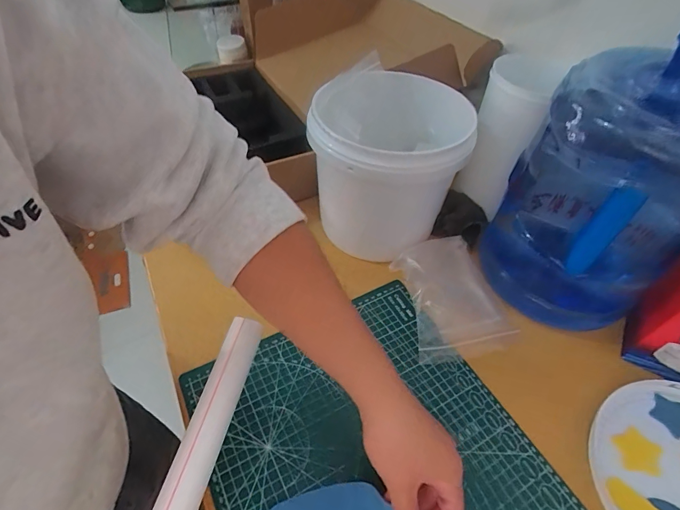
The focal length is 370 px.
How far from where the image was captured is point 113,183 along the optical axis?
22.5cm

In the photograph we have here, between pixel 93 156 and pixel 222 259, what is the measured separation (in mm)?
106

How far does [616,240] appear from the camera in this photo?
424mm

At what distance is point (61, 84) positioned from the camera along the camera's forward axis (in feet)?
0.610

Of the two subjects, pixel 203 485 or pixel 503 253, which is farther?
pixel 503 253

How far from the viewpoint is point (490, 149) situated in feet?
1.851

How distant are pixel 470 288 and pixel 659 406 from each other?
23.4 centimetres

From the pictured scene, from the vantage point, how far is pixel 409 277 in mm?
478

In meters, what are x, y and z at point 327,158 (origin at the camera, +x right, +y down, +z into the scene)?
(-0.013, -0.108, 0.419)

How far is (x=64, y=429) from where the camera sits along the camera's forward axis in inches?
9.75

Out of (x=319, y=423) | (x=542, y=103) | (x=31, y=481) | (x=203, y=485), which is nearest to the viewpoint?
(x=31, y=481)

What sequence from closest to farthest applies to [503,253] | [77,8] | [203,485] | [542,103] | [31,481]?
[77,8] → [31,481] → [203,485] → [542,103] → [503,253]

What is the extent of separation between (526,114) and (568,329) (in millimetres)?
280

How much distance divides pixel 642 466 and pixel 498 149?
414 millimetres

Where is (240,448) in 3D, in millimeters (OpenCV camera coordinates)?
(-98, 191, 369)

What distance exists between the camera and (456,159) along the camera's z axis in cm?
41.4

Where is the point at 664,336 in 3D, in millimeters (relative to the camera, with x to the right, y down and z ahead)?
(355, 90, 410)

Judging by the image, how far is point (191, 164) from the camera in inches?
9.34

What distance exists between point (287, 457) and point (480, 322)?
10.58 inches

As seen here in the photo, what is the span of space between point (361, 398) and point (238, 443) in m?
0.165

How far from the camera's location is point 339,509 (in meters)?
0.340

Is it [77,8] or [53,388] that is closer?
[77,8]

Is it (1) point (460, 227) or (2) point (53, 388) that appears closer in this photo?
(2) point (53, 388)
